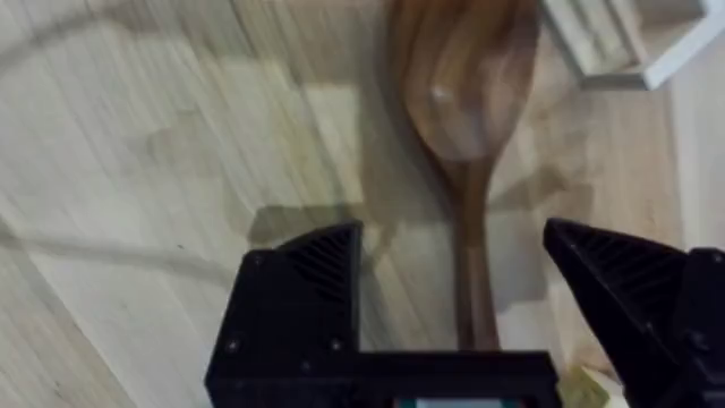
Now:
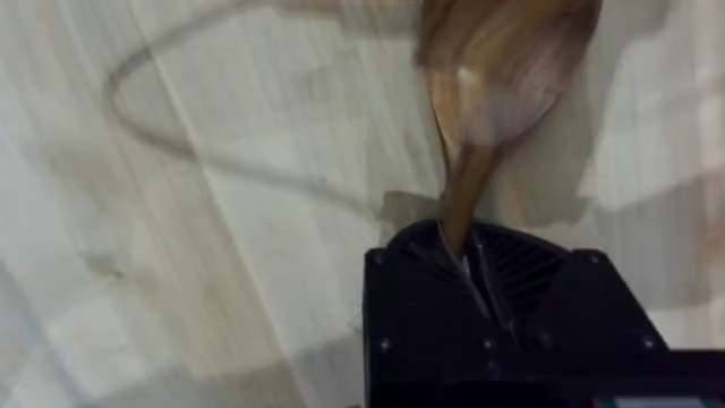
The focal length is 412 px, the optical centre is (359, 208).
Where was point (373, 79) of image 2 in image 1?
[221, 138]
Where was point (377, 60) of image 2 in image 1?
[224, 118]
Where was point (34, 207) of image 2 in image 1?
out of view
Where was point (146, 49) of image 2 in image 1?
out of view
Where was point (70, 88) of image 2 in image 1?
out of view
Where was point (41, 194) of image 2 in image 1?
out of view
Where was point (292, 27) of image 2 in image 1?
[122, 89]
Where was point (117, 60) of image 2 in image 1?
out of view
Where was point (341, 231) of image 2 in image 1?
[209, 298]
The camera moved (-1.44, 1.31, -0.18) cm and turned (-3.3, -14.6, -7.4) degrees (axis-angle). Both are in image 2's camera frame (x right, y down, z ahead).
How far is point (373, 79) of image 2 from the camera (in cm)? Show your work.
In image 1: (221, 138)
Lens distortion: small
Without the rotation = (221, 138) rotated by (3.3, 14.6, 7.4) degrees = (341, 107)
Disparity in x = 341 - 373 = -32 px
Pixels from centre = 341 - 359 = -18 px
Depth = (focal length × move right - pixels from centre × move ahead) / disparity = (412 × (-1.44) - (-18) × (-0.18)) / (-32) = (-593.28 - 3.24) / (-32) = -596.52 / (-32) = 18.6 cm
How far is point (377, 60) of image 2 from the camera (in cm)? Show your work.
In image 1: (224, 118)
Lens distortion: small
Without the rotation = (224, 118) rotated by (3.3, 14.6, 7.4) degrees = (346, 88)
Disparity in x = 346 - 377 = -31 px
Pixels from centre = 346 - 359 = -13 px
Depth = (focal length × move right - pixels from centre × move ahead) / disparity = (412 × (-1.44) - (-13) × (-0.18)) / (-31) = (-593.28 - 2.34) / (-31) = -595.62 / (-31) = 19.2 cm
